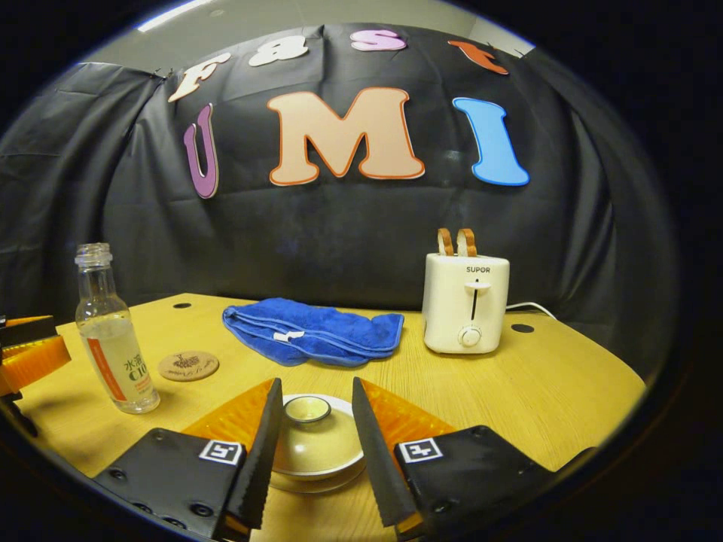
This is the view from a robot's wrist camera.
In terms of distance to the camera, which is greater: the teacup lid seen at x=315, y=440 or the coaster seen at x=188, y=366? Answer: the coaster
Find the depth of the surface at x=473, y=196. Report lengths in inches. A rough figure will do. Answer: 22 in
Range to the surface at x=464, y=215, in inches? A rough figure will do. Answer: 22 in
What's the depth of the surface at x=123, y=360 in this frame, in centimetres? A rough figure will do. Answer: 13 cm
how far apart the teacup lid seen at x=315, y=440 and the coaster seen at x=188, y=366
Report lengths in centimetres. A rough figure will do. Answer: 28 cm
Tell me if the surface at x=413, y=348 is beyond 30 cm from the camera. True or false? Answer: true
